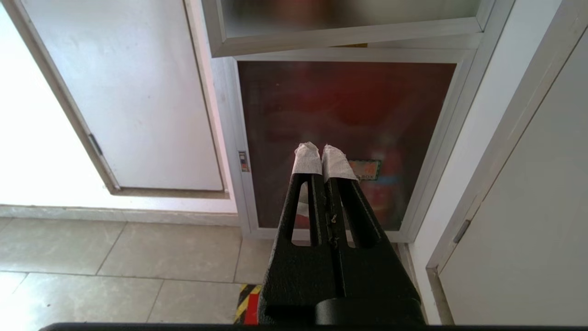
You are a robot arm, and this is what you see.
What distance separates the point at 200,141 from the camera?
116.5 cm

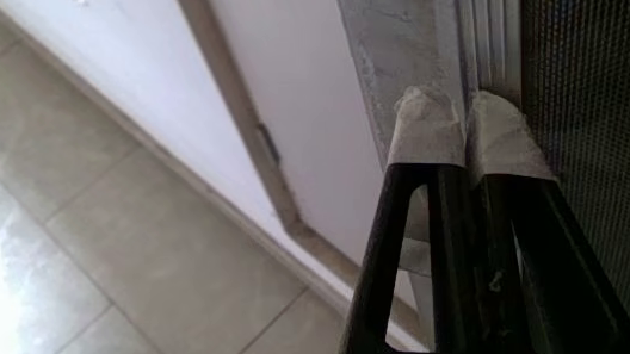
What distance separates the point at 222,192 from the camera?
162.3 cm

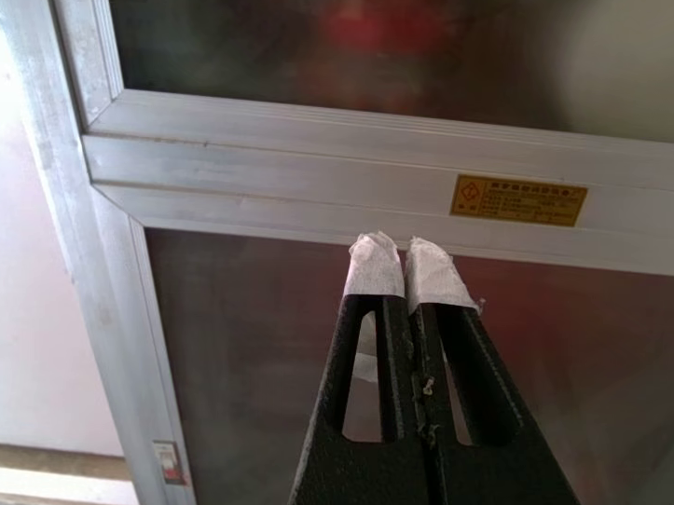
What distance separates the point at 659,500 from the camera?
59.1 cm

